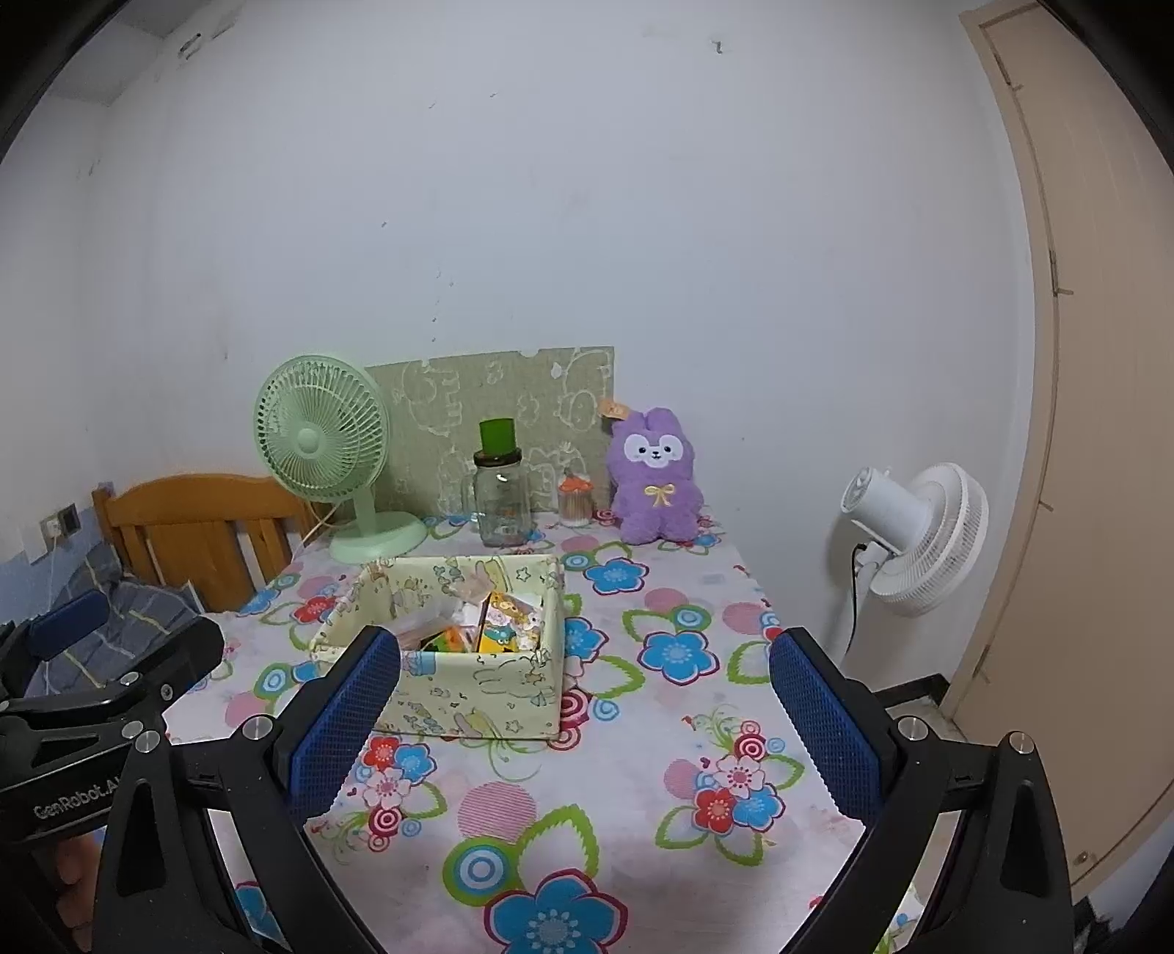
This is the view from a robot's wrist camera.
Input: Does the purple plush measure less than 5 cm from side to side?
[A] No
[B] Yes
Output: [A]
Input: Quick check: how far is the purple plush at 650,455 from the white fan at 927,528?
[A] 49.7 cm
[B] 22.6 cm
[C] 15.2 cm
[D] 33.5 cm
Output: [A]
